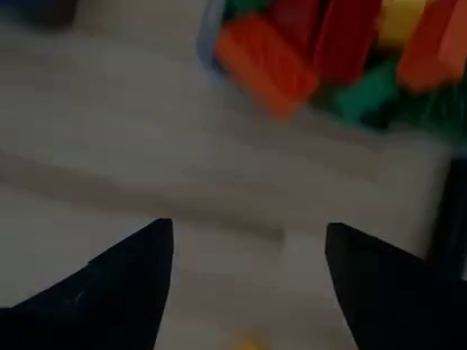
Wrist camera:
To line the yellow-orange block at (395, 3) up horizontally with the orange brick at (267, 66) in the image, which way should it slide, left or right? left
Would a hand coming straight in from the left edge of the frame pass the orange brick at (267, 66)'s horizontal position before reaching the yellow-orange block at (395, 3)'s? yes
Which of the orange brick at (267, 66) or the yellow-orange block at (395, 3) has the larger y coordinate if y increases downward in the image? the orange brick
Turn the image a quarter turn counterclockwise. Which of the yellow-orange block at (395, 3) or the orange brick at (267, 66) would then be further right? the orange brick
